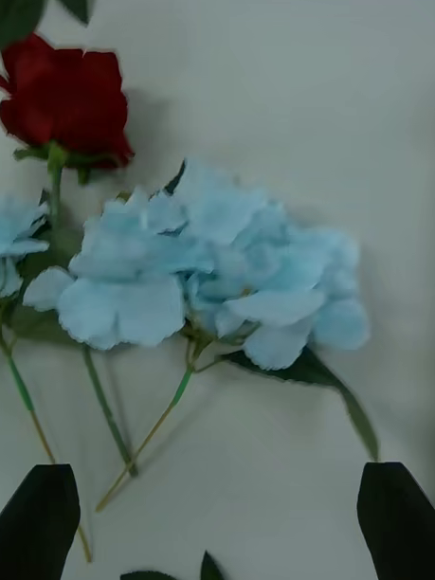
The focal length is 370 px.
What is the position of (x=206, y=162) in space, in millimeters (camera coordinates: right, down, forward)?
(-8, -83, 243)

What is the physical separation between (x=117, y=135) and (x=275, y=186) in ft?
0.343

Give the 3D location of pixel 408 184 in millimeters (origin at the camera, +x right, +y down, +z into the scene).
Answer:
(106, -59, 208)

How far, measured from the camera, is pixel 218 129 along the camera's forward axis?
0.781ft

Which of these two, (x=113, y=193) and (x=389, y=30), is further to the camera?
(x=113, y=193)

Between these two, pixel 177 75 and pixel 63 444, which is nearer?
pixel 177 75

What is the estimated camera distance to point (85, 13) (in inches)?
10.14

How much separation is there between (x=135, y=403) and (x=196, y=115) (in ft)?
0.692

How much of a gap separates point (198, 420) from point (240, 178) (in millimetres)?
170

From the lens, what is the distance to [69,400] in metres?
0.304

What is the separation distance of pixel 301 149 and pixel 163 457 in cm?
23.7

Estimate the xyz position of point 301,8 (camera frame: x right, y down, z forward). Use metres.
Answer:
(0.049, -0.163, 0.214)

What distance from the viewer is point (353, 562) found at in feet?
0.796

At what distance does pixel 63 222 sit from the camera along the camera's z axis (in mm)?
285

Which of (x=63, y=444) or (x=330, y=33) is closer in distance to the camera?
(x=330, y=33)

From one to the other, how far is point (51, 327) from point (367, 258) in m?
0.211

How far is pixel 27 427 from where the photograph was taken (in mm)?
324

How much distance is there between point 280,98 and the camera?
224 millimetres

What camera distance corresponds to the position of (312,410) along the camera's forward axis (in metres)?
0.240

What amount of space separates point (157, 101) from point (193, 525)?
1.010 feet

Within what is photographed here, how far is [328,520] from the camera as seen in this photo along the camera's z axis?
0.803 feet
